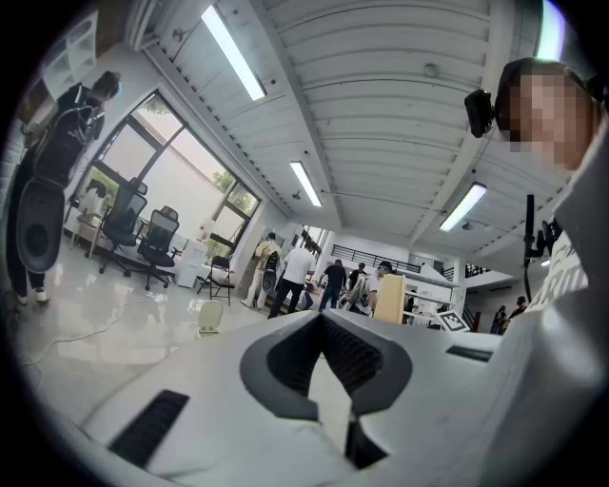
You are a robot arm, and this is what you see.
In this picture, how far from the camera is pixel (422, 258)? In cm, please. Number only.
504.0
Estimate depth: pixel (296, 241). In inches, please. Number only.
188.8
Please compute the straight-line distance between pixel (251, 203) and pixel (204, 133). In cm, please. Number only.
192.3
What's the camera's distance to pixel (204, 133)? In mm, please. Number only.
1862
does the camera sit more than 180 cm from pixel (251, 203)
yes
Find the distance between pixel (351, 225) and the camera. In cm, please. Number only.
372.3
